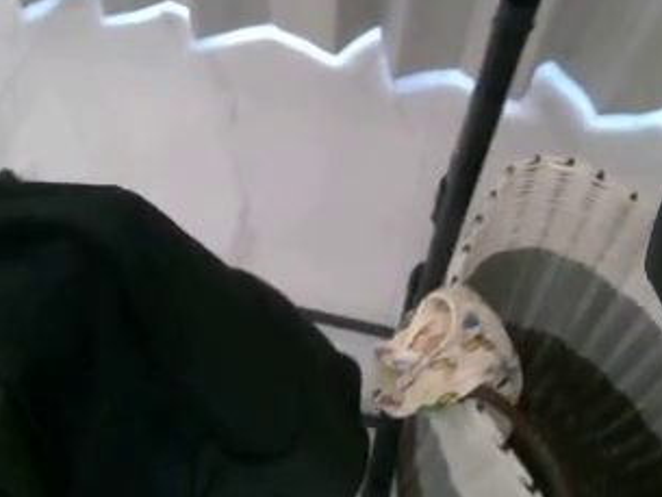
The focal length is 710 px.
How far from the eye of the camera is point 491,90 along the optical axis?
517mm

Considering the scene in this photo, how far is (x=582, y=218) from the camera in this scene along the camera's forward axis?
0.792m

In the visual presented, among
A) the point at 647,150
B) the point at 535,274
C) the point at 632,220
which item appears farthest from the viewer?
the point at 647,150

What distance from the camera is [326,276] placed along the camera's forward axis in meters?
1.169

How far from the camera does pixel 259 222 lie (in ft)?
3.976

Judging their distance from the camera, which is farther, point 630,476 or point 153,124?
point 153,124

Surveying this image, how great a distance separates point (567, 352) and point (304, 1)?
28.28 inches

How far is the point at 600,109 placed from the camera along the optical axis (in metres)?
1.164

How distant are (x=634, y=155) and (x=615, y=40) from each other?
21.6 cm

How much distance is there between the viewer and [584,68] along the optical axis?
3.627 ft

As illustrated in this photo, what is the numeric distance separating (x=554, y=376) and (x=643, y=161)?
1.351ft

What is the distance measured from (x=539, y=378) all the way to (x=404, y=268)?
0.297m

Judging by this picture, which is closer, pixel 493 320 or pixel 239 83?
pixel 493 320

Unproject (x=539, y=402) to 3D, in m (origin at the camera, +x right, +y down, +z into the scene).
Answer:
(0.297, 0.219, 1.001)

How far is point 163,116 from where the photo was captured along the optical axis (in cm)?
129.1

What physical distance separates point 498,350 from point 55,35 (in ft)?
3.711

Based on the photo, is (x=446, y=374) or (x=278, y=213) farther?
(x=278, y=213)

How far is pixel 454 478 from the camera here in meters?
0.689

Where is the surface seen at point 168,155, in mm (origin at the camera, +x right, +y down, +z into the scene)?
(-294, -169, 1261)

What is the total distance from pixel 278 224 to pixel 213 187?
0.137m

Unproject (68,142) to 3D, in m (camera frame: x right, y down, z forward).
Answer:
(-0.476, -0.193, 1.263)

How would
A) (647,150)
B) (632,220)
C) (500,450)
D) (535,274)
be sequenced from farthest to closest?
(647,150) → (535,274) → (632,220) → (500,450)

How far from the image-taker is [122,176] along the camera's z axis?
1240 millimetres
